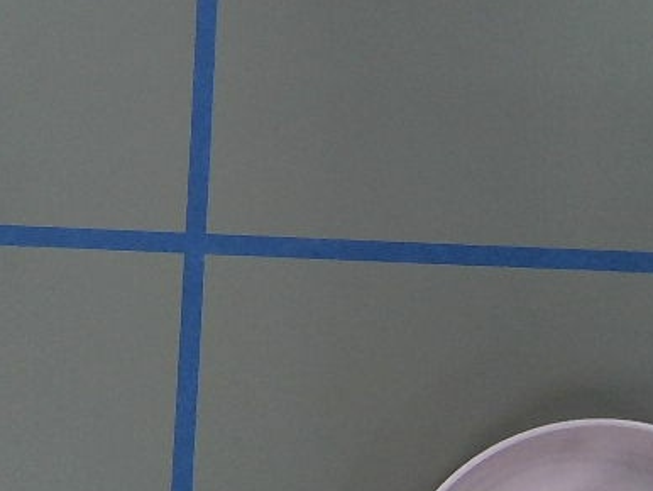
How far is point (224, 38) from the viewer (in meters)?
0.395

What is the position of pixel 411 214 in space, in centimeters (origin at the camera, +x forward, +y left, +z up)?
(38.7, -4.2, 1.5)

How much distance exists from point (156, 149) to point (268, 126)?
0.056 meters

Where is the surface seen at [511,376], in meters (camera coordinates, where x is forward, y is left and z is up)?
(0.378, -0.089, -0.063)

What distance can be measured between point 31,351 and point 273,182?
0.144 m

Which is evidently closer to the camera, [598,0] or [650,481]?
[650,481]

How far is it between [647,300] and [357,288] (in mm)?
139

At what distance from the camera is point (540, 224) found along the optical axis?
38.7 cm

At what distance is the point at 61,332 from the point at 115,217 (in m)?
0.062

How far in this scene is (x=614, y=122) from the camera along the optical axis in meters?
0.394

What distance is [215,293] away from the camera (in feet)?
1.247

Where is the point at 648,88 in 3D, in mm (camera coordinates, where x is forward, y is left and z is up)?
(396, -157, 76)

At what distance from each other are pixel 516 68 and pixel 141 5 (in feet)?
0.617

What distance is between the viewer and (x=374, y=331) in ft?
1.245

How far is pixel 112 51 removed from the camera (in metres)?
0.393

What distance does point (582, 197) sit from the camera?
0.389 m

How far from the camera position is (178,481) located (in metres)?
0.369

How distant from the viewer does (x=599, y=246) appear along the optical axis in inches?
15.22

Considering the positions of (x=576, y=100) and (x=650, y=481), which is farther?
(x=576, y=100)
